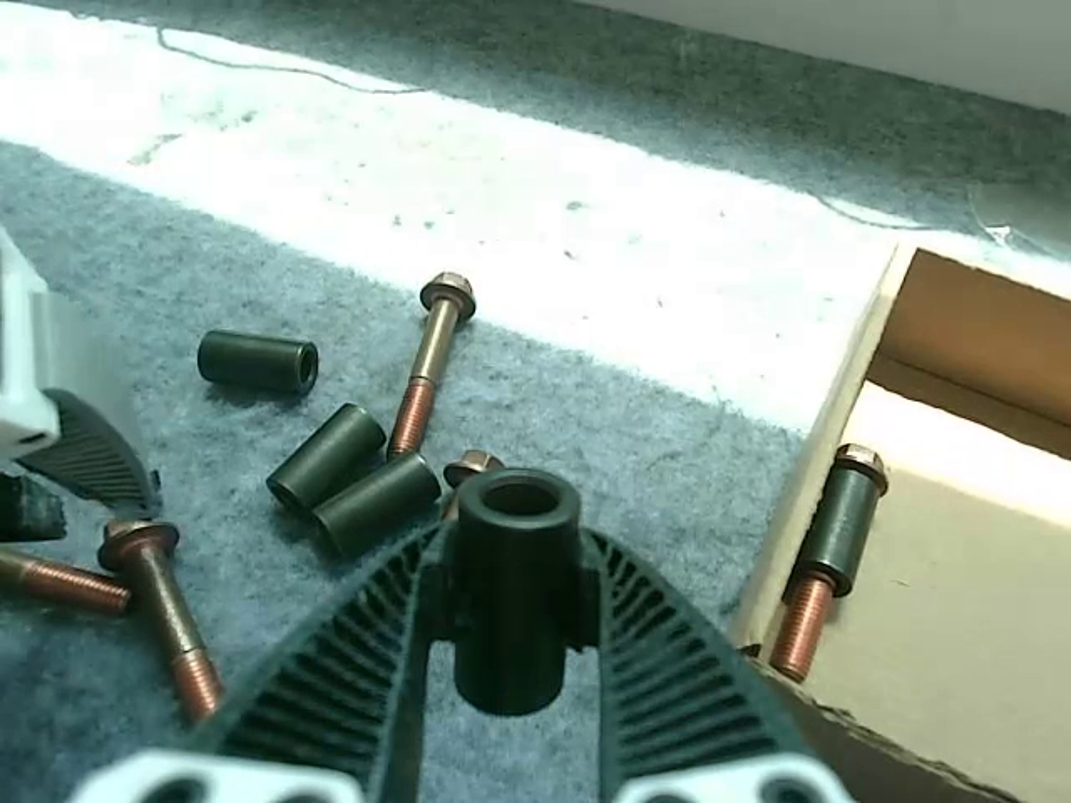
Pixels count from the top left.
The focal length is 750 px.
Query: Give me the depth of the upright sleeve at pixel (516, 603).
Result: It's about 115 mm away.
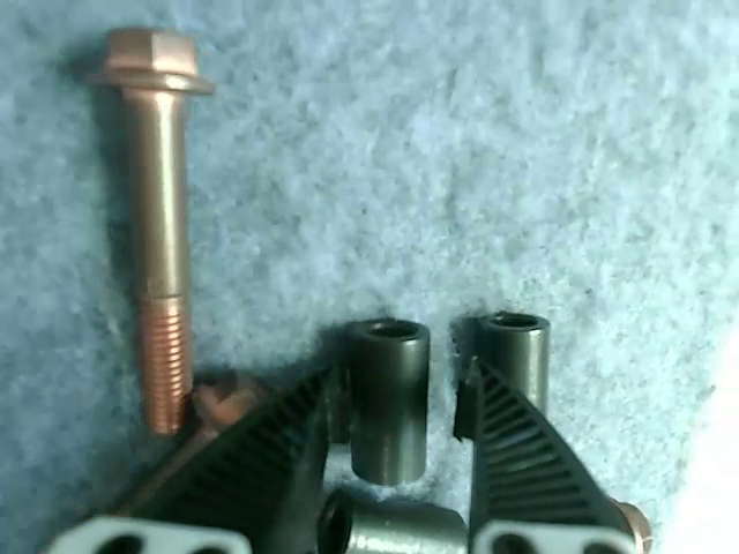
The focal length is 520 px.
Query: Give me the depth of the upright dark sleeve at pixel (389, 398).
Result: It's about 109 mm away.
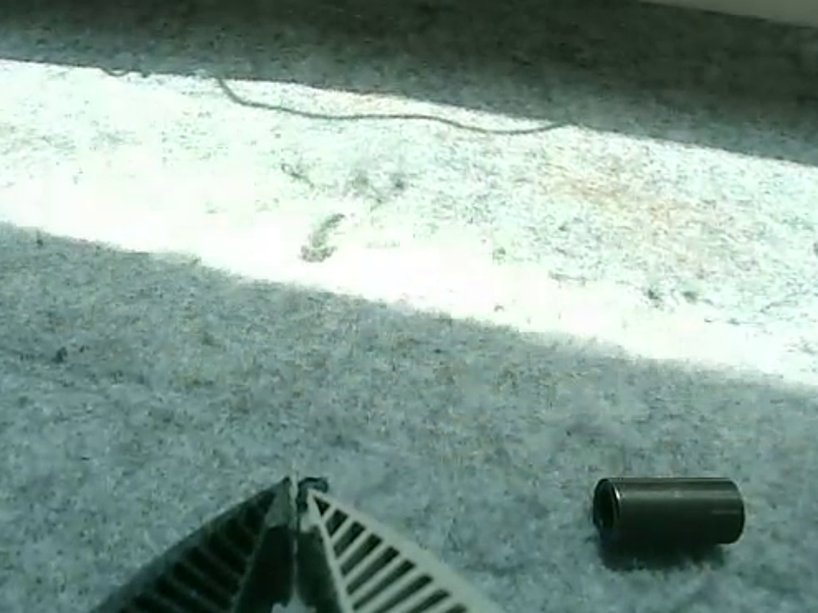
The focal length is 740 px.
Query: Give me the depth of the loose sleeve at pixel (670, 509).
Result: It's about 196 mm away.
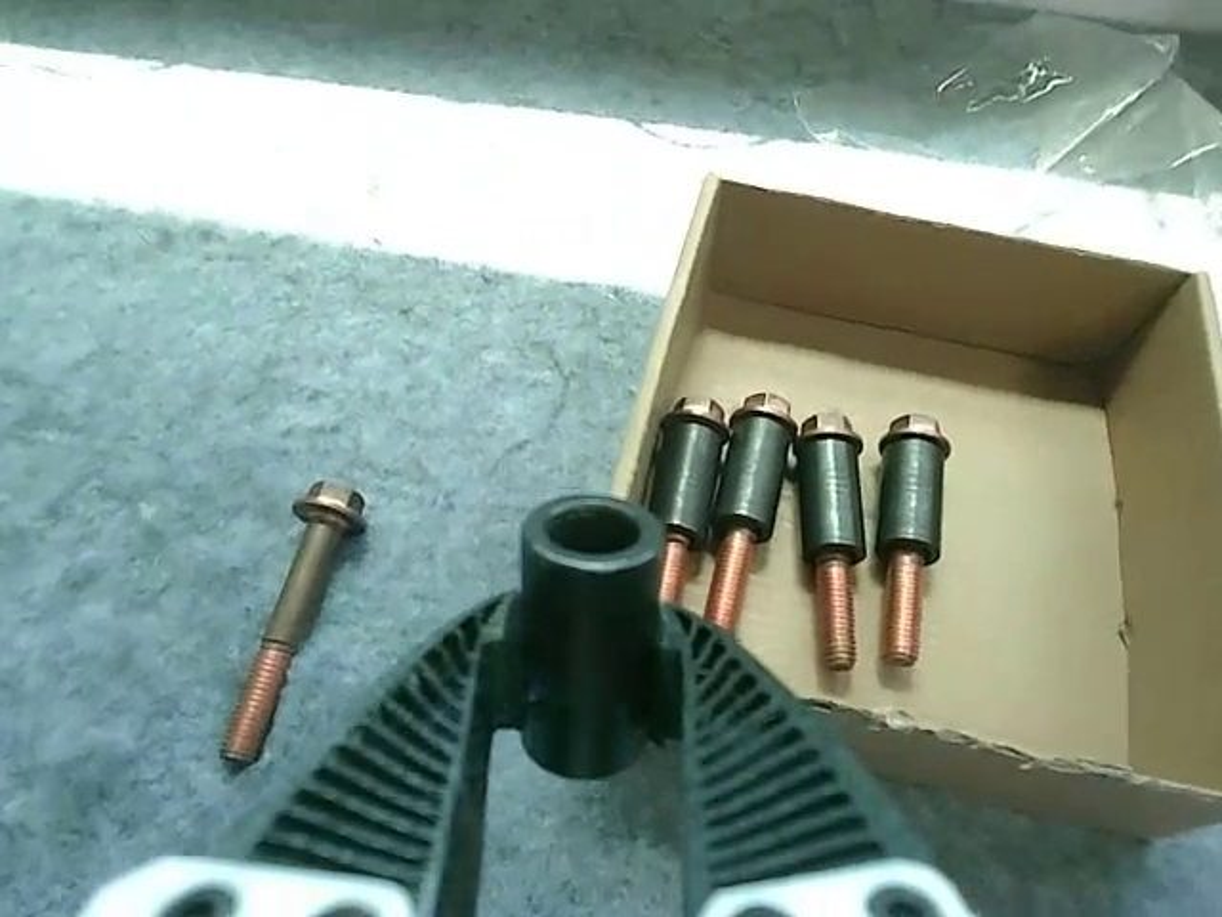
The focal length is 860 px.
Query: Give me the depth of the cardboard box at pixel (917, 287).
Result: It's about 282 mm away.
